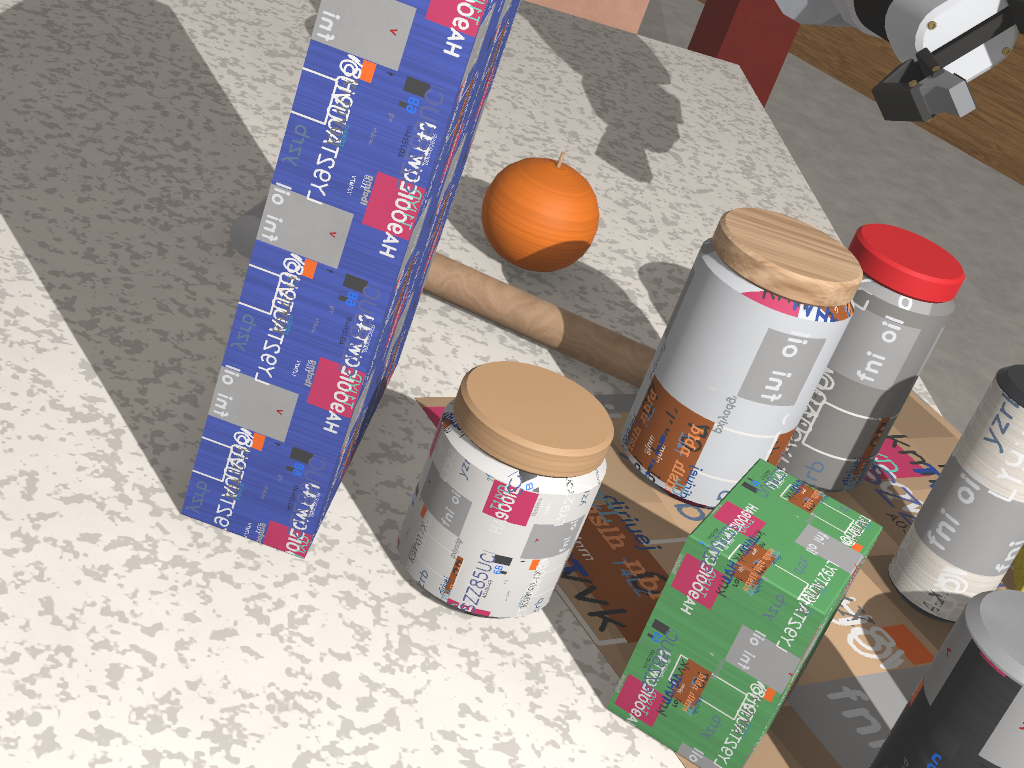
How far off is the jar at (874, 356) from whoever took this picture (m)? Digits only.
0.848
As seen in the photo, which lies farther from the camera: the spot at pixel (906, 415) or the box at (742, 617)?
spot at pixel (906, 415)
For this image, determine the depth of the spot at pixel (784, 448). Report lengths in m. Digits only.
0.837
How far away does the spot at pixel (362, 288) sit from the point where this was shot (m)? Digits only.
0.629
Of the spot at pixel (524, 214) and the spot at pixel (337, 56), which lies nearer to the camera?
spot at pixel (337, 56)
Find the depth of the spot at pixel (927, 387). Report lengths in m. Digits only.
2.913
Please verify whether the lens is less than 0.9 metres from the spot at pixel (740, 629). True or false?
True.
